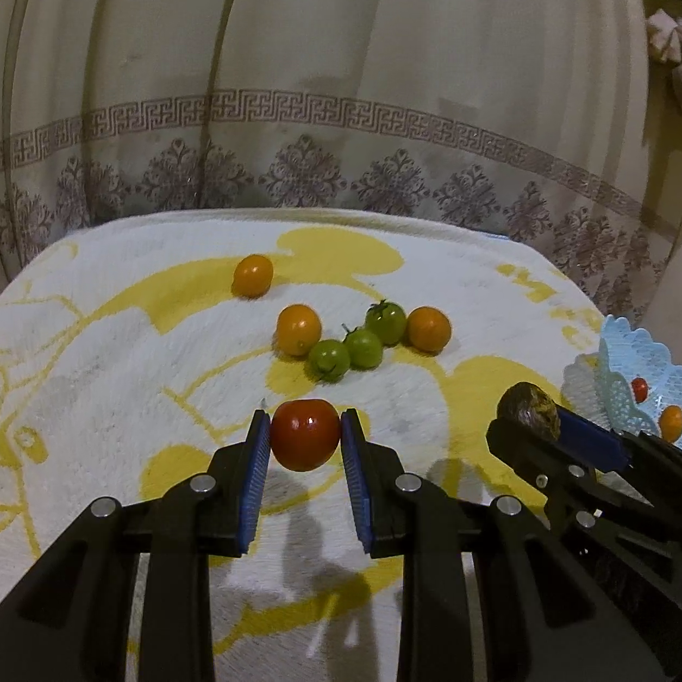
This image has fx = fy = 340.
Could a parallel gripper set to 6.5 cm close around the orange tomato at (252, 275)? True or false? true
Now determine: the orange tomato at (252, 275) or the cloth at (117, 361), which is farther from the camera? the orange tomato
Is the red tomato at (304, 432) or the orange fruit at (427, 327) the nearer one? the red tomato
